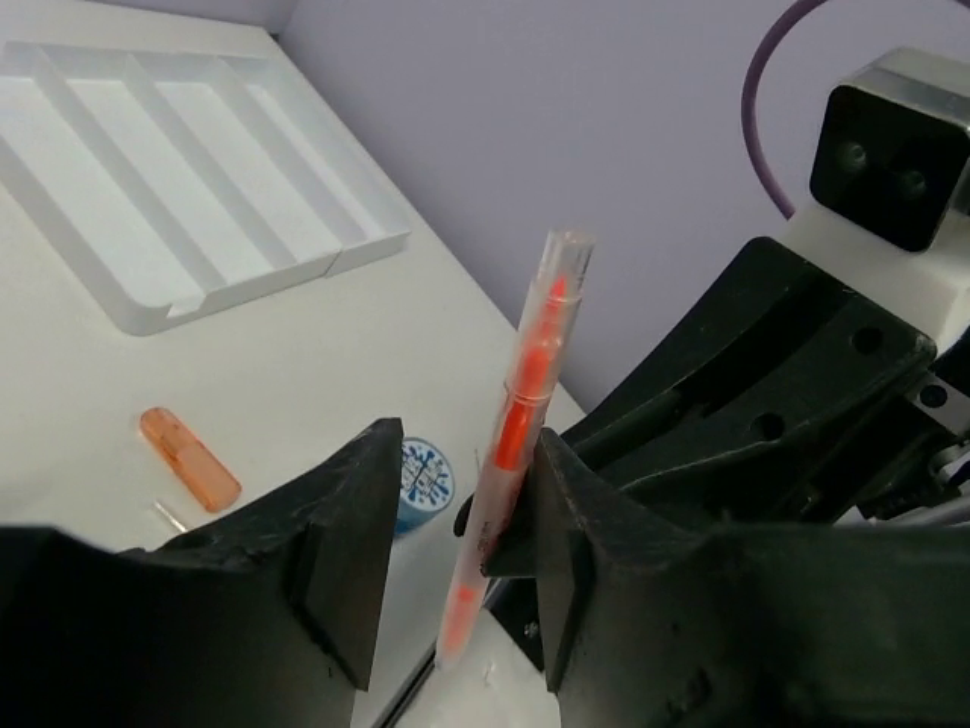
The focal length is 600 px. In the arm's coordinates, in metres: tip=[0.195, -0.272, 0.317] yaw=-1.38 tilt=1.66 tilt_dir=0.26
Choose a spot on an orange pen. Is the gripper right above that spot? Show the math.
Orange pen: at (523, 433)
Where the gripper would land: (123, 718)
Gap right in the picture: about 0.001 m
Gap up in the picture: about -0.012 m, ignoring height (the point only appears above the landing spot because of the viewpoint)
Picture right, in the arm's axes = (cos(yaw), sin(yaw)) = (cos(-1.38), sin(-1.38)) = (0.190, -0.982)
Picture up, in the arm's axes = (-sin(yaw), cos(yaw)) = (0.982, 0.190)
Move = gap right * picture right + gap up * picture up = 0.001 * (0.190, -0.982) + (-0.012) * (0.982, 0.190) = (-0.012, -0.003) m
New position = tip + move = (0.195, -0.272) + (-0.012, -0.003) = (0.183, -0.275) m
Length of the move = sqrt((-0.012)^2 + (-0.003)^2) = 0.012 m
Lined up (within 0.02 m)? 0.012 < 0.02, so yes
